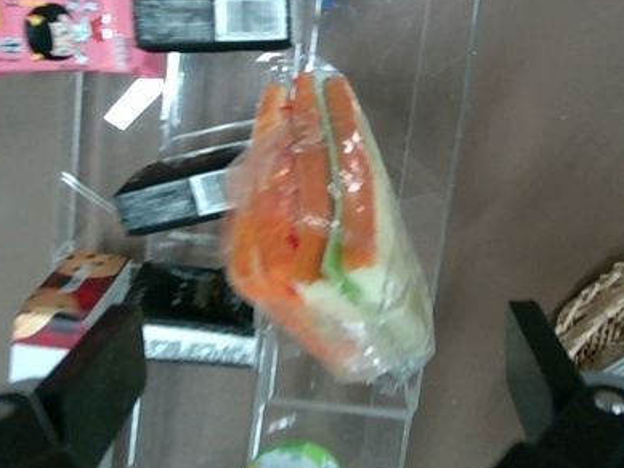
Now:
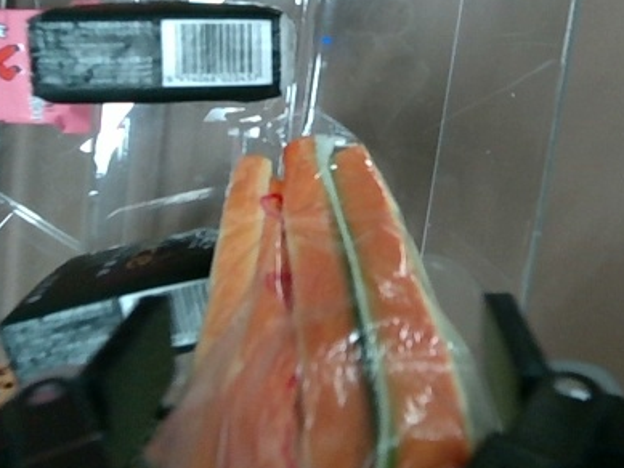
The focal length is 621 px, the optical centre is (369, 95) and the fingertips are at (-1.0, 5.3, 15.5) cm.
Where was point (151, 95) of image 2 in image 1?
[208, 46]
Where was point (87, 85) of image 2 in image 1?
[168, 40]
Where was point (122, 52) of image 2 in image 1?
[191, 19]
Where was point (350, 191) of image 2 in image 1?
[333, 102]
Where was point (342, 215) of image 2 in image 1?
[326, 114]
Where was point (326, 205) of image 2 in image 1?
[317, 110]
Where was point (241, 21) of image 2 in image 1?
out of view
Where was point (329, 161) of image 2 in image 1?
[322, 85]
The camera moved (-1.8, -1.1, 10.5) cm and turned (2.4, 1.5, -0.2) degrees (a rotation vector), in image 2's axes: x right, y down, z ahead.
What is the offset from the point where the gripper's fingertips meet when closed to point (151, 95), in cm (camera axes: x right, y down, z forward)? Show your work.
Match in image 1: (208, 46)
Lens distortion: small
Corrected for the turn = (208, 46) rotated by (-2.4, -1.5, 0.2) degrees = (191, 71)
Disparity in x = 191 - 151 = 40 px
Pixels from centre = 191 - 369 = -178 px
Depth = (focal length · move right - pixels from centre · move ahead) / disparity = (621 · (-1.8) - (-178) · 10.5) / 40 = (-1117.8 - (-1869)) / 40 = 751.2 / 40 = 18.8 cm
Right of the camera = (x - centre x) · depth / focal length = (151 - 369) · 18.8 / 621 = -6.6 cm
Down from the camera = (y - centre y) · depth / focal length = (95 - 95) · 18.8 / 621 = 0.0 cm
Offset = (right, down, depth) - fingertips = (-6.6, 0.0, 18.8) - (-1.0, 5.3, 15.5) = (-5.6, -5.3, 3.3) cm
Is that point where the fingertips would close? no
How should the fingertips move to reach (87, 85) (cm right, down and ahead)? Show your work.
Match in image 1: (168, 40)
Lens distortion: small
Corrected for the turn = (168, 40) rotated by (-2.4, -1.5, 0.2) degrees = (151, 65)
Disparity in x = 151 - 87 = 64 px
Pixels from centre = 151 - 369 = -218 px
Depth = (focal length · move right - pixels from centre · move ahead) / disparity = (621 · (-1.8) - (-218) · 10.5) / 64 = (-1117.8 - (-2289)) / 64 = 1171.2 / 64 = 18.3 cm
Right of the camera = (x - centre x) · depth / focal length = (87 - 369) · 18.3 / 621 = -8.3 cm
Down from the camera = (y - centre y) · depth / focal length = (85 - 95) · 18.3 / 621 = -0.3 cm
Offset = (right, down, depth) - fingertips = (-8.3, -0.3, 18.3) - (-1.0, 5.3, 15.5) = (-7.3, -5.6, 2.8) cm
Is that point where the fingertips would close? no
